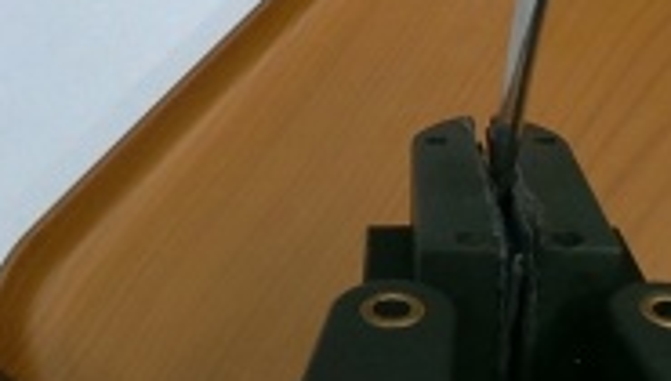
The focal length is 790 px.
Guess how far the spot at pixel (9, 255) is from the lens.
8.2 in
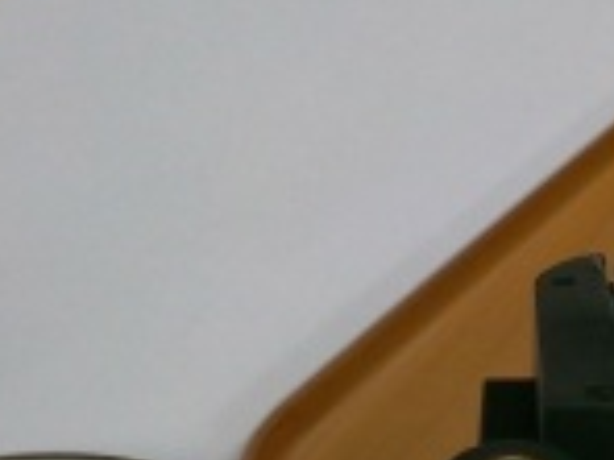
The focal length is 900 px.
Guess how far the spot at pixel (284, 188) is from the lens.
13.0 in
